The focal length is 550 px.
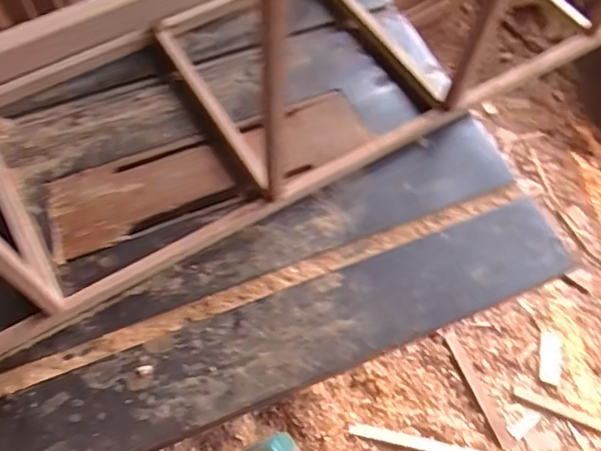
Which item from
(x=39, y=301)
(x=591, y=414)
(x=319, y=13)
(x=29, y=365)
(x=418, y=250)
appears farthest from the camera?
(x=591, y=414)

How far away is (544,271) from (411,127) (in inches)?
10.27

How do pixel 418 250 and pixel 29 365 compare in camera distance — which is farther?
pixel 418 250

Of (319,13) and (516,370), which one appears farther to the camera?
(516,370)

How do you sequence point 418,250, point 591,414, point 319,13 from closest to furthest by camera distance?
1. point 418,250
2. point 319,13
3. point 591,414

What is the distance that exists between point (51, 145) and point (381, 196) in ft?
1.570

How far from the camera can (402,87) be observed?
0.854m

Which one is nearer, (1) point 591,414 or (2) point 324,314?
(2) point 324,314

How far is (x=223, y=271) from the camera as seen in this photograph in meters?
0.698

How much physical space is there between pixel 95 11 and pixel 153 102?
1.578 ft

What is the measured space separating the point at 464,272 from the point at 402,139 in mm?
206

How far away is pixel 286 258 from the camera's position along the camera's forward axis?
71.1 cm

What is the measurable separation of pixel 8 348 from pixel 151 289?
0.577 feet

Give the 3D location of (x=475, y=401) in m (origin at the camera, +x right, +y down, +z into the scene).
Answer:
(0.421, 0.424, 1.334)

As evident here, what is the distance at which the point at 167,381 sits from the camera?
632 millimetres

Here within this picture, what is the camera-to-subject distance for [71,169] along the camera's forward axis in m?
0.762

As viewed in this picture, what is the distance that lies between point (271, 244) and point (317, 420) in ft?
2.200

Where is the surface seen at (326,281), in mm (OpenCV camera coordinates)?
(33, 72, 696)

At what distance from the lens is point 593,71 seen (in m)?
1.758

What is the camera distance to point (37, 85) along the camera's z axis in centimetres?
81.3

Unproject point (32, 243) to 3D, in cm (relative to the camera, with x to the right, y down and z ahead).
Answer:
(-34.1, 2.3, 68.6)

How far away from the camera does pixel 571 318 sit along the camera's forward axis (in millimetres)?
1433

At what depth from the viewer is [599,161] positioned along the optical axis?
173.0 cm
